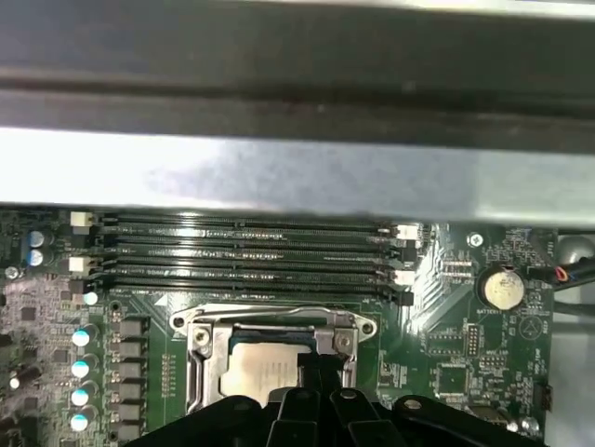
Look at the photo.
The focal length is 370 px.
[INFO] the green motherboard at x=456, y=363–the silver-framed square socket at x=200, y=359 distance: 131 mm
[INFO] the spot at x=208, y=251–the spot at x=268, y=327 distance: 48 mm
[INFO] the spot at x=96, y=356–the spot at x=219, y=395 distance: 66 mm
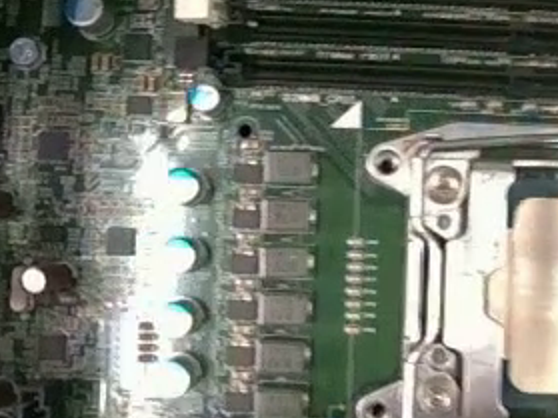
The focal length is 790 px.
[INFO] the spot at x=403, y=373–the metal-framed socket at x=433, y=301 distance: 18 mm
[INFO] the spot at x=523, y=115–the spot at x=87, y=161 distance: 100 mm
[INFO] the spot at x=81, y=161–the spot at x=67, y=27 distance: 31 mm
